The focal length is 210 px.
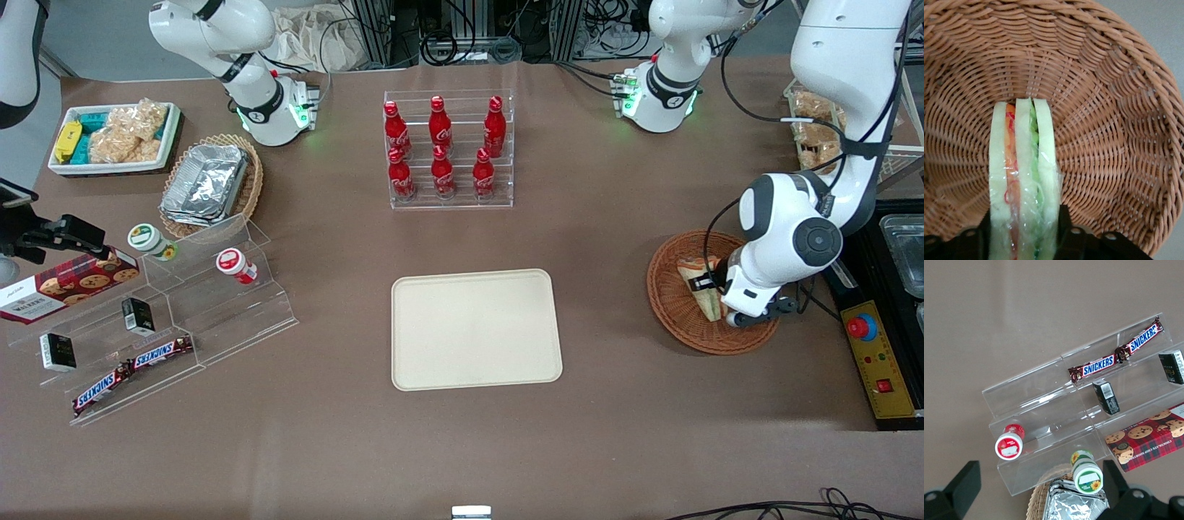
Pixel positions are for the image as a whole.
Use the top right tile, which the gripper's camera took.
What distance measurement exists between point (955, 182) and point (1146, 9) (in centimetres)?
25.0

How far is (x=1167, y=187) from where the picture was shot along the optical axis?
0.17 metres

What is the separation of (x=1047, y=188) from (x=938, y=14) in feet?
0.48

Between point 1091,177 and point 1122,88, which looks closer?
point 1122,88

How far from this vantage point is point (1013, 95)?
200 millimetres

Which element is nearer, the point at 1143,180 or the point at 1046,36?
the point at 1046,36

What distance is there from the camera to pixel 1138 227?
192 millimetres

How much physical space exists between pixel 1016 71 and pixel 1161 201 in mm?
172

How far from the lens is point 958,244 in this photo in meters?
0.10

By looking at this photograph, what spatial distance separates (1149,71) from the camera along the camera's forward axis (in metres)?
0.15

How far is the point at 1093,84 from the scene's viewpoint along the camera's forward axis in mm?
194

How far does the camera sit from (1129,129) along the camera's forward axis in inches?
7.77

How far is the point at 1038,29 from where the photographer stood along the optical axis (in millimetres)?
169

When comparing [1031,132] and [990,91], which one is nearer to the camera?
[1031,132]

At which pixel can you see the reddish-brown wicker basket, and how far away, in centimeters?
[1120, 108], 19.5 centimeters

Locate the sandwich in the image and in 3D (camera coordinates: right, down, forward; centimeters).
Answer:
(1024, 173), at (-2.1, 3.0, 14.4)

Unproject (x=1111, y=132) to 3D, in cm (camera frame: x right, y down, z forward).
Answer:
(5.5, 0.2, 20.0)

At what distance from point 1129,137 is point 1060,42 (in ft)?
0.35

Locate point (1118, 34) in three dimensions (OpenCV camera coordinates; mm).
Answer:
(44, -65, 143)
